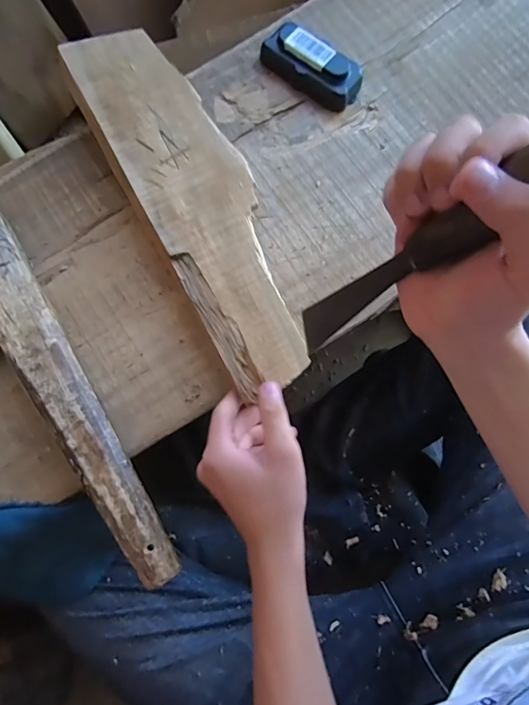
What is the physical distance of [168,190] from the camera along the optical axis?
0.39 m

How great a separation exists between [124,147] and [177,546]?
41.9 centimetres

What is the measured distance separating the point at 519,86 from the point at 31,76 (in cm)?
62.1

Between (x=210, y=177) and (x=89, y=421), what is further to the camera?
(x=210, y=177)

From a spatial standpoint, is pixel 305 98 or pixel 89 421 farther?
pixel 305 98

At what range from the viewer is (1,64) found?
1.912 ft

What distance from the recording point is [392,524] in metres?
0.59

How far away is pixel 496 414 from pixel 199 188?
30.1 centimetres

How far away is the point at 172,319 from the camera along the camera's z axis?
0.41 meters

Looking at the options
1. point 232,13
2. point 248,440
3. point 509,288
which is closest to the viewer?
point 509,288

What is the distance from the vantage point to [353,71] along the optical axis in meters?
0.44

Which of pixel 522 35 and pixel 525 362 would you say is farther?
pixel 522 35

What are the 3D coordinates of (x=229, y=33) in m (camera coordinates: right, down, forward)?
(-0.051, -0.467, 0.643)

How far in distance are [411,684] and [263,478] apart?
220 mm

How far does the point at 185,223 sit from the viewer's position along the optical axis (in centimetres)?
38.3

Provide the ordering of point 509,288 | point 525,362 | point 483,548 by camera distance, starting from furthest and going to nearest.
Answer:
point 483,548 > point 525,362 > point 509,288

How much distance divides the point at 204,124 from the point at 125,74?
3.41 inches

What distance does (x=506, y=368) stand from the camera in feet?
0.80

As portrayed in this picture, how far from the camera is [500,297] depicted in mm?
204

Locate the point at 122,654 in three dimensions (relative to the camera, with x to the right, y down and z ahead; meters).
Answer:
(-0.137, 0.292, 0.423)

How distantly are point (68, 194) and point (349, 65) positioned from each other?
0.31m

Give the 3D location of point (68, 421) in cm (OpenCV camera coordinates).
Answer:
(-15.5, 5.4, 34.7)

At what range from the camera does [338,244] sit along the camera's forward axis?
0.43 m
